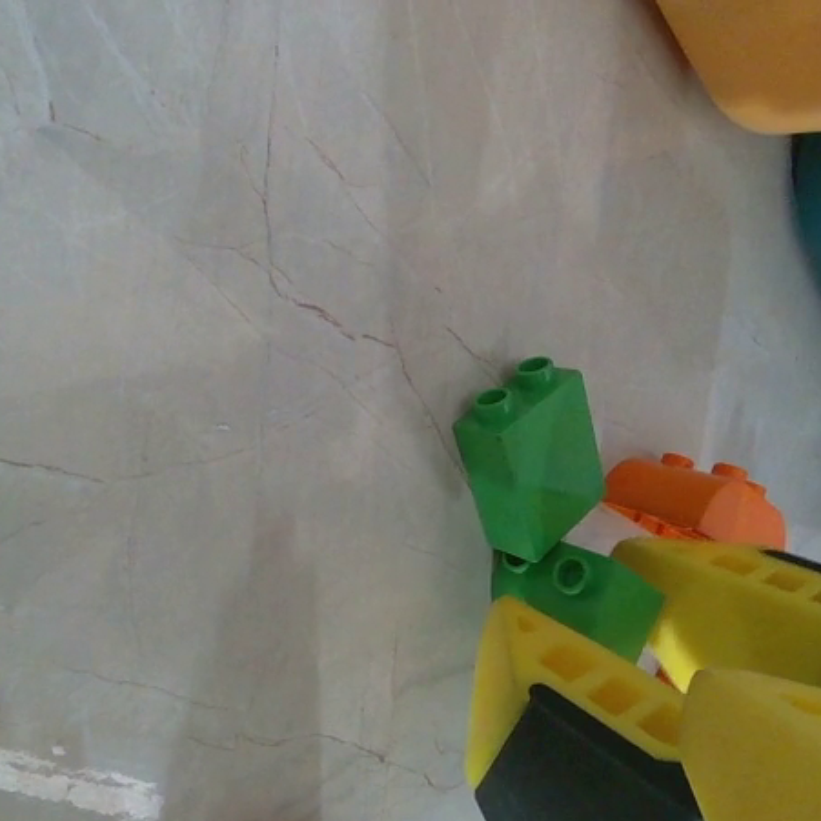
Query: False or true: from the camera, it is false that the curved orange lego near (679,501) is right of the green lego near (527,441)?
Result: false
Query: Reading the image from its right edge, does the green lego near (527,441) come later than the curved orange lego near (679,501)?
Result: yes
